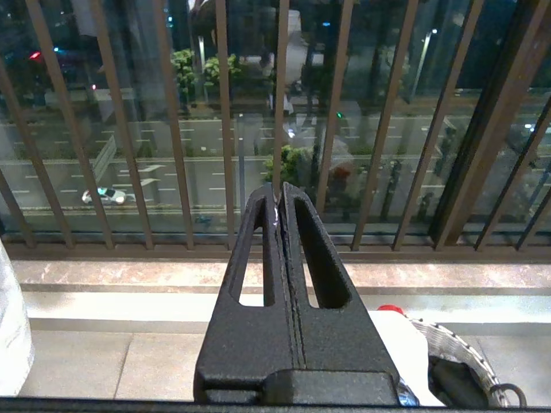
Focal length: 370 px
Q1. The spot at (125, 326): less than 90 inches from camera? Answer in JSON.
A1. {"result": true}

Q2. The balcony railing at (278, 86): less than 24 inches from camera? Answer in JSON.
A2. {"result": false}

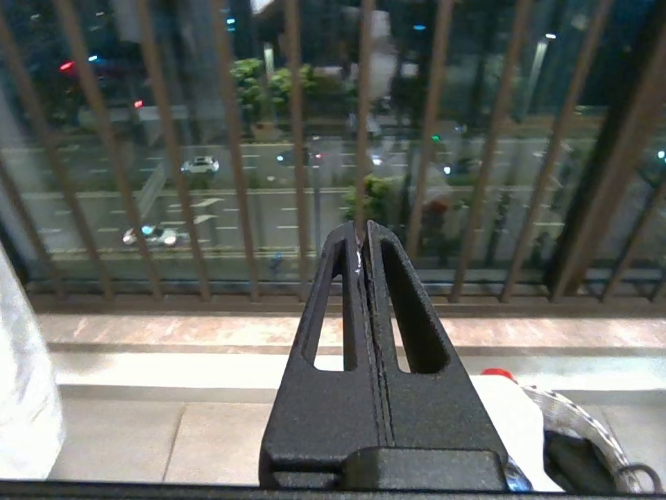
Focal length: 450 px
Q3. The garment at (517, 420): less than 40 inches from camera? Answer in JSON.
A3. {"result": true}

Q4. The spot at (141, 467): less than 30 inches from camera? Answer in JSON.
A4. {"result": false}

